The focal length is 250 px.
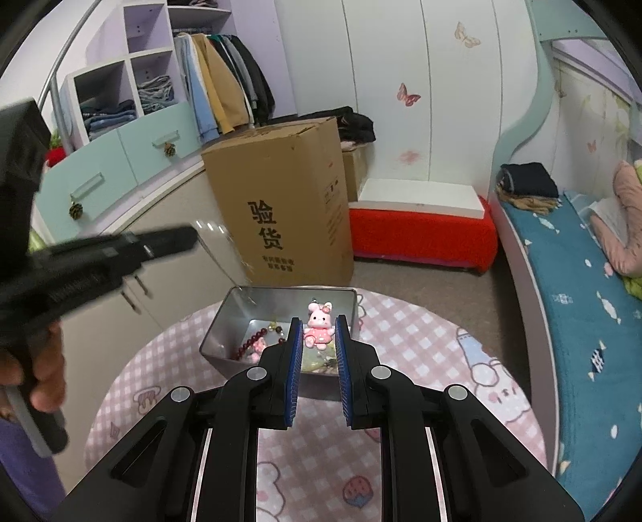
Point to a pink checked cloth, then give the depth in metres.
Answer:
(421, 341), 0.257 metres

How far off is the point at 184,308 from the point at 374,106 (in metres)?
1.343

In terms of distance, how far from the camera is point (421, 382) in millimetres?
221

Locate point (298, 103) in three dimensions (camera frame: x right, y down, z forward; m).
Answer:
(-0.106, -0.950, 1.217)

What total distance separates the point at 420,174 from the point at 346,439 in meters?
1.425

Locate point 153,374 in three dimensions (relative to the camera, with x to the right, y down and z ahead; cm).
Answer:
(-23.2, 15.1, 27.2)

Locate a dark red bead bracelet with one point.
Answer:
(251,343)

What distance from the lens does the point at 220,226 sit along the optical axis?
1008mm

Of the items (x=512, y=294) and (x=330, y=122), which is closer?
(x=330, y=122)

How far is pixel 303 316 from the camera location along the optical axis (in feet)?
0.966

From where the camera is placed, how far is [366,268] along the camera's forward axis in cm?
140.0

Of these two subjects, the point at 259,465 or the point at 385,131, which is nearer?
the point at 259,465

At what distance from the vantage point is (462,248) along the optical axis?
110.3 centimetres

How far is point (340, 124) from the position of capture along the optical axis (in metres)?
0.994

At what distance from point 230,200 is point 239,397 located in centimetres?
95.3

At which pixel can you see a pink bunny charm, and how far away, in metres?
[319,327], 0.125 metres

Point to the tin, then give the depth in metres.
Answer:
(225, 329), 0.261 metres

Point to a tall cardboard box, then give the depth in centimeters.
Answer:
(281, 201), 83.6 centimeters

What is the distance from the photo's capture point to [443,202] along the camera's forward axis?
1.074 metres

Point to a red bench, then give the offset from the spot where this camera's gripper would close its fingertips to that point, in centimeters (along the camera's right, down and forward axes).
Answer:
[421,233], offset (51.5, -20.2, 100.6)

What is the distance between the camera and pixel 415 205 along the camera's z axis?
3.637ft

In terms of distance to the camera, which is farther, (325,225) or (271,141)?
(325,225)

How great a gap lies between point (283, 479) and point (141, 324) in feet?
2.501
